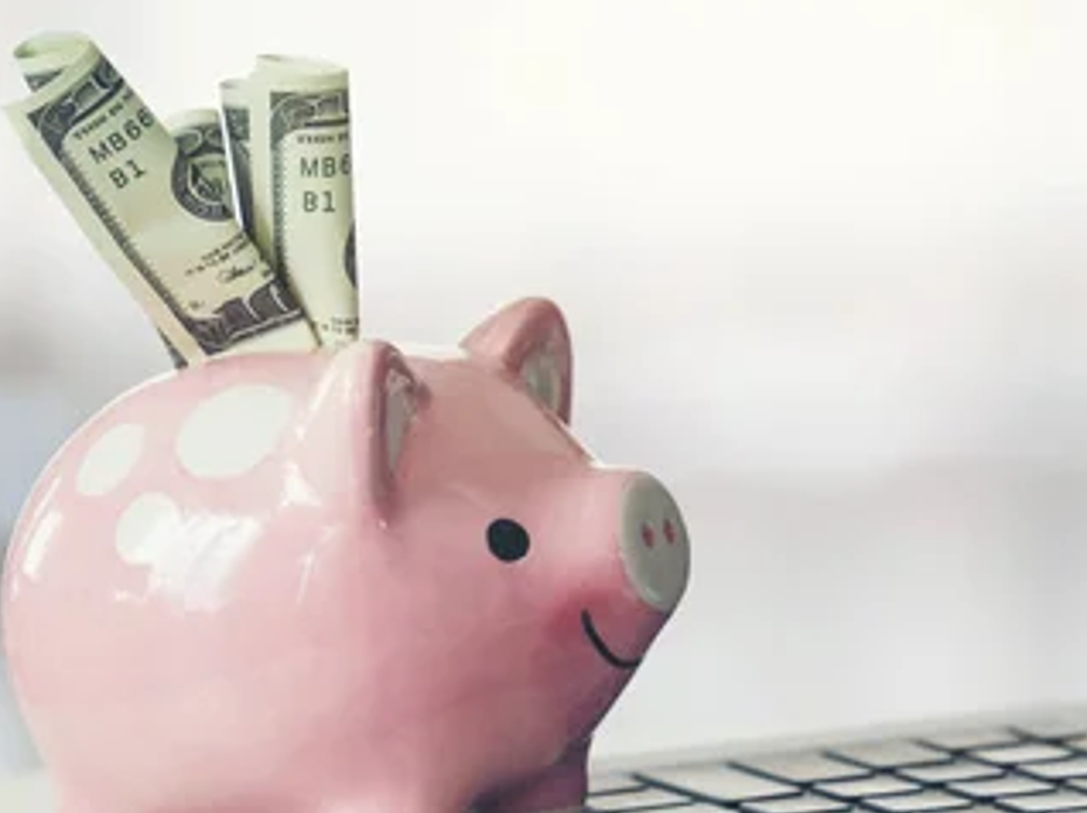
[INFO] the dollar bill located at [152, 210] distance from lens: 90.9 cm
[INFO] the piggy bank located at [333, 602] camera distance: 87.1 cm
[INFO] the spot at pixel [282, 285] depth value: 92.2 cm
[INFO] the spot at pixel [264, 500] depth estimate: 87.8 cm
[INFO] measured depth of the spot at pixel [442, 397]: 90.0 cm
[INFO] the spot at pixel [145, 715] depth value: 88.6 cm
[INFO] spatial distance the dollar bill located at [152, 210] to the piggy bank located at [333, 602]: 9.1 cm
